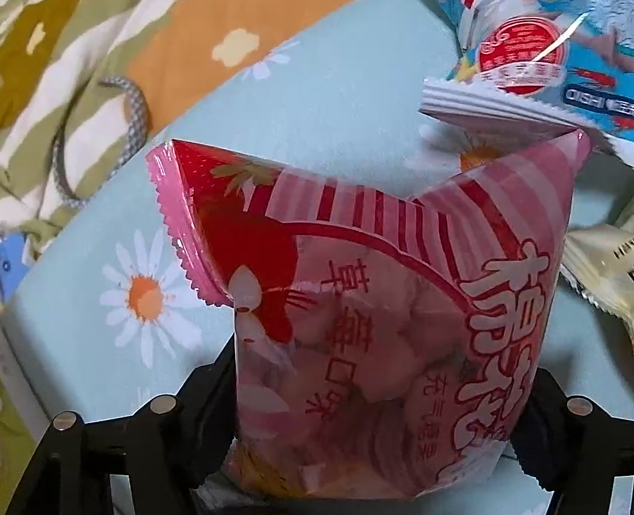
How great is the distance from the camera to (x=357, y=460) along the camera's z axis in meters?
0.071

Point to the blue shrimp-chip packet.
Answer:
(604, 72)

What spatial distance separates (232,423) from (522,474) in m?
0.132

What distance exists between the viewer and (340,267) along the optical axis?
0.066 meters

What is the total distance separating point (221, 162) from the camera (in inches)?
3.20

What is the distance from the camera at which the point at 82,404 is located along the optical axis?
0.149 meters

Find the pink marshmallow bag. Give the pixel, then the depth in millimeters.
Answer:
[375,325], 64 millimeters

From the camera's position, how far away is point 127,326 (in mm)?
146

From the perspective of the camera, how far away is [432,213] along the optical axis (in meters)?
0.073

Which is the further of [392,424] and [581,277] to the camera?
[581,277]

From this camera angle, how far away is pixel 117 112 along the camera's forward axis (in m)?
0.352

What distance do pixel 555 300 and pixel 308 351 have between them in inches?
4.54

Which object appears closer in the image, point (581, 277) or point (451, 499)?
point (581, 277)

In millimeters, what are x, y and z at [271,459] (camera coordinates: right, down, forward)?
(-11, 45, 73)

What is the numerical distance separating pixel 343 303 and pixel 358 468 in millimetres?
39

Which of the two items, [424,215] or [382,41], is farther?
[382,41]

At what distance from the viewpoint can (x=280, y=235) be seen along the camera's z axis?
0.227ft

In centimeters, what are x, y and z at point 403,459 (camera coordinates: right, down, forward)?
(1.7, 4.5, 7.1)

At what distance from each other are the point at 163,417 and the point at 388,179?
110mm
